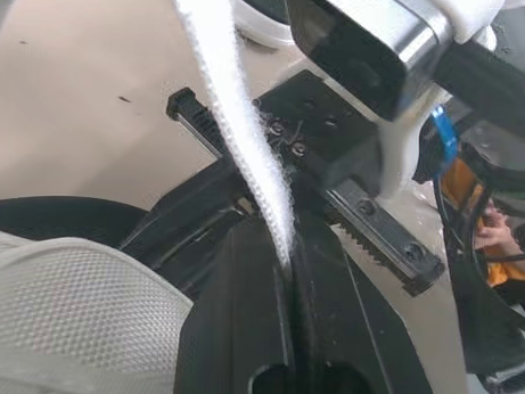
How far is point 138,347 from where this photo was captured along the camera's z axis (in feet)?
0.275

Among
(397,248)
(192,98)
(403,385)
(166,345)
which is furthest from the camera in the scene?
(192,98)

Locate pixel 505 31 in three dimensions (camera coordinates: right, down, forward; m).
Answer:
(0.110, -0.075, 0.209)

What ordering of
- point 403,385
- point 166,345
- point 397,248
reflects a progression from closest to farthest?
1. point 403,385
2. point 166,345
3. point 397,248

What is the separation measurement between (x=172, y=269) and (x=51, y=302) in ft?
0.151

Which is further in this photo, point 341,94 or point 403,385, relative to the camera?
point 341,94

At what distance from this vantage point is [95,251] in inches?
3.90

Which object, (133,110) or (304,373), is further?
(133,110)

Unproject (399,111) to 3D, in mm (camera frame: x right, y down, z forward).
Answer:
(36, -22, 122)

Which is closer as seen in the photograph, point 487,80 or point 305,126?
point 487,80

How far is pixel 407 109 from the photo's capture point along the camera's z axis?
0.399 ft

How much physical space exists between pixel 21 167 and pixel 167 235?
94mm

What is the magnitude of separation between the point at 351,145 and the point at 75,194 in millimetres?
120

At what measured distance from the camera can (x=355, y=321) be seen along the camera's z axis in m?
0.063

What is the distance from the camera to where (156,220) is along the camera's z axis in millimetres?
131

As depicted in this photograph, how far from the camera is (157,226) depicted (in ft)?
0.429

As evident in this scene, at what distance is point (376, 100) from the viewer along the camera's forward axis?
0.124 meters

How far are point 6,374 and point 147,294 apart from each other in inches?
1.27

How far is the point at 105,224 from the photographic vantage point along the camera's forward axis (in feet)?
0.506

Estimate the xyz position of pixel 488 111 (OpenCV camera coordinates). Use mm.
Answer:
(53, -20, 107)

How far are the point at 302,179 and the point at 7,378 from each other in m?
0.095

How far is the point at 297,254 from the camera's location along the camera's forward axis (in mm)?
73

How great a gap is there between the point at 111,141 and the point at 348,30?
0.153 metres
